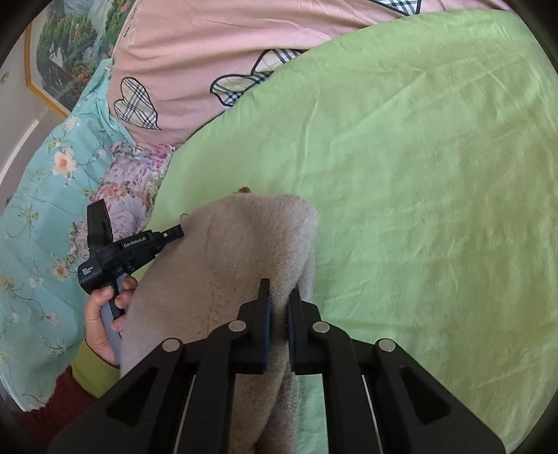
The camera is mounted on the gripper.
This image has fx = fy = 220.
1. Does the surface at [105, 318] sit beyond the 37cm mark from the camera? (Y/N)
N
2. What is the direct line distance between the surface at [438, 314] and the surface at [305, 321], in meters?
My estimate is 0.079m.
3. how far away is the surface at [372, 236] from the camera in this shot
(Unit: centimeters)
It's roughly 13.6cm from the lens.
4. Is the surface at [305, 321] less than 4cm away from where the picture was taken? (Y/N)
N
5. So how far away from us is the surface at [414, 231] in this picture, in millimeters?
It's 118mm away.
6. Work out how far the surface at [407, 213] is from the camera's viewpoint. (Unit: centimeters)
About 12.5cm.
